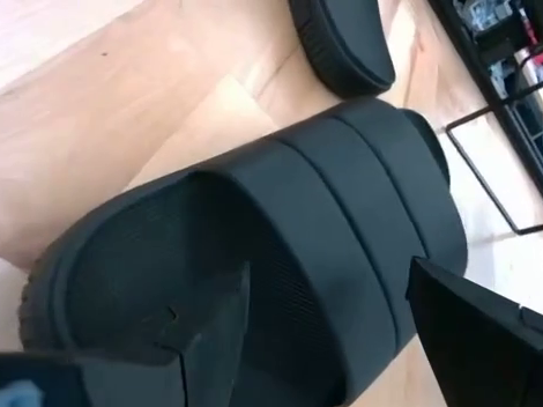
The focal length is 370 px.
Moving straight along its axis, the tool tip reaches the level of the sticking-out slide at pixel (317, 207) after 1.7 cm.
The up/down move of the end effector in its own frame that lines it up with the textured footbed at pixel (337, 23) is 8.3 cm up.
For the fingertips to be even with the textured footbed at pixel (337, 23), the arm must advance 17.5 cm.
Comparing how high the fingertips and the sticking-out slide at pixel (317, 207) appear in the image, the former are lower.
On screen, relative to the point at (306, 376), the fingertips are higher.
